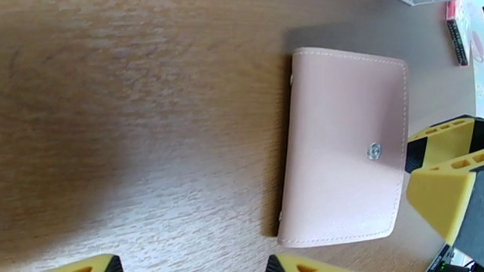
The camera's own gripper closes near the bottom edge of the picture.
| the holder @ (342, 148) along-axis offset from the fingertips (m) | 0.07 |
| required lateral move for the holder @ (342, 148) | right |
